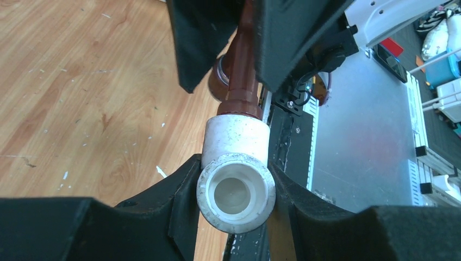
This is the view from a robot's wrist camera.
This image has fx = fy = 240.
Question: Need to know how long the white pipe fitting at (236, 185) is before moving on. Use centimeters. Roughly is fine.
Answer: My estimate is 6 centimeters.

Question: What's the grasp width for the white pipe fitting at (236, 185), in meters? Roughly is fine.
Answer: Around 0.03 meters, I'd say.

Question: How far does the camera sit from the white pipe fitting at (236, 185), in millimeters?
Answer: I'd say 104 millimeters.

